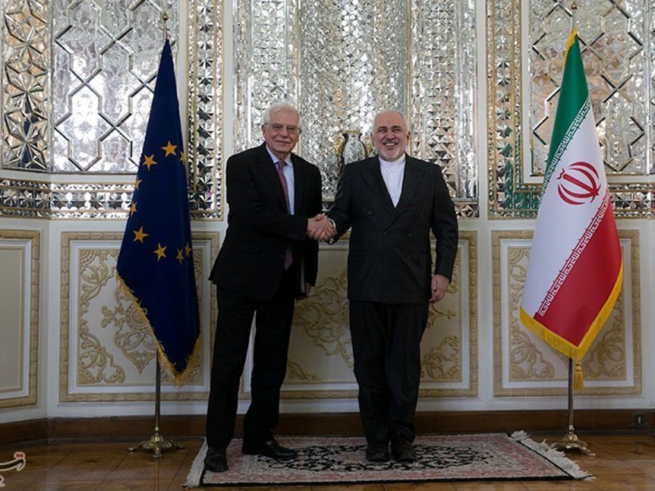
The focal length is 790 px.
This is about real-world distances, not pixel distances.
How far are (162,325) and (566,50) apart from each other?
2570 mm

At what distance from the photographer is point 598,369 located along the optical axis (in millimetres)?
4409

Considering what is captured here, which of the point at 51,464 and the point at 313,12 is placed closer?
the point at 51,464

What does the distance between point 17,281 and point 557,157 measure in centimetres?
290

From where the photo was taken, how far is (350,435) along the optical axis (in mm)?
4311

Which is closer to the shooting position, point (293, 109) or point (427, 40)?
point (293, 109)

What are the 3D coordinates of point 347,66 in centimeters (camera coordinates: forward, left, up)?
(464, -12, 106)

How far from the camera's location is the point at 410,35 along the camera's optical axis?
4.52 meters

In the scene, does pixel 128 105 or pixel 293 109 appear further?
pixel 128 105

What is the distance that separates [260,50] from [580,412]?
2711 mm

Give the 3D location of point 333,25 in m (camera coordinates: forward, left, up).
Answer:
(4.64, -0.04, 1.30)

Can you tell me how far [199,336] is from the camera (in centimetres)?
413

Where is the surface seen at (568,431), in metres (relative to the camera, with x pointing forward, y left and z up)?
(4.01, -1.23, -0.95)

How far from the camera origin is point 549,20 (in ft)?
14.7

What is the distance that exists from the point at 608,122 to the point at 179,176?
8.03ft

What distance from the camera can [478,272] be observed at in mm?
4430

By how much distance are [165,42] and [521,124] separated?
2.02 meters

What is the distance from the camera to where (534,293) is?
13.1 feet

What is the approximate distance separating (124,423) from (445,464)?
69.9 inches

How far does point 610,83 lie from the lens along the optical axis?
4482mm

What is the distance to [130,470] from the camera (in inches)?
143
